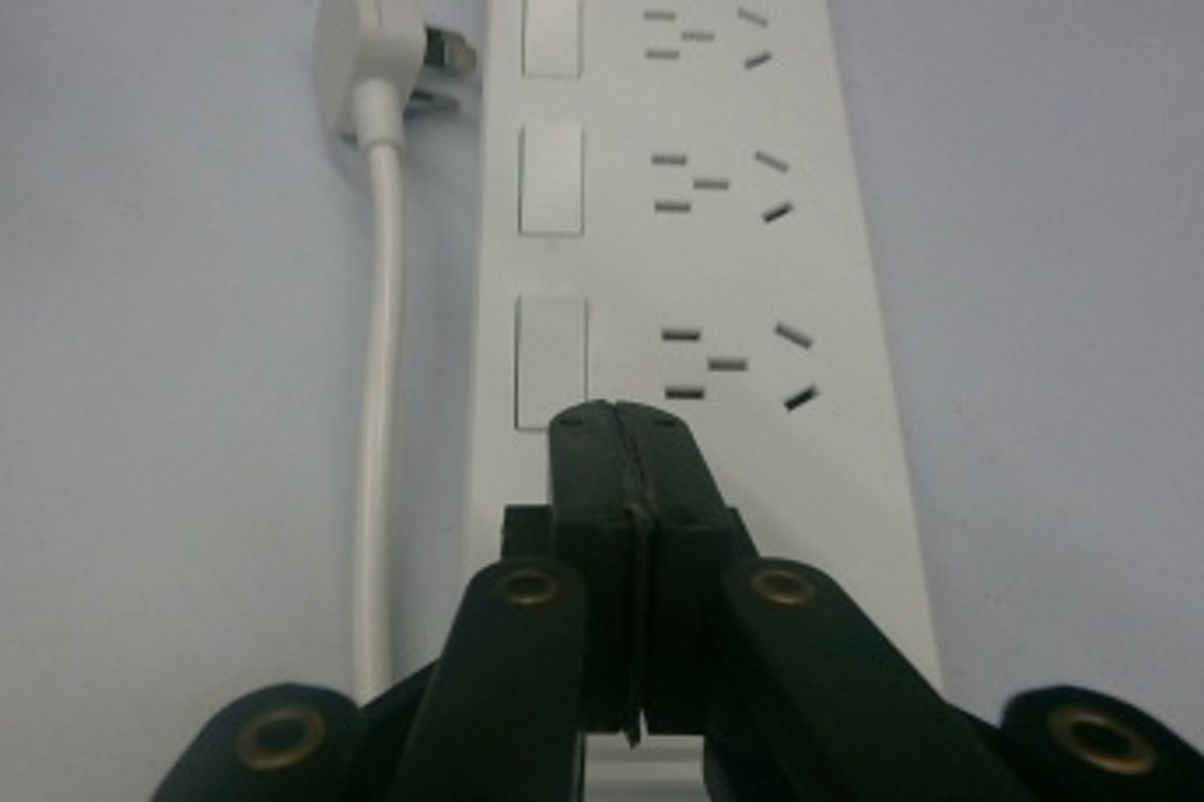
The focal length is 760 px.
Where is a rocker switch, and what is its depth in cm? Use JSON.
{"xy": [551, 362], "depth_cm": 15.2}
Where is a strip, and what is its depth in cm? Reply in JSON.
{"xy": [715, 264], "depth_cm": 16.1}
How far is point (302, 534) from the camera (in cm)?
16.4
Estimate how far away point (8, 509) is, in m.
0.164
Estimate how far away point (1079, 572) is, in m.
0.166
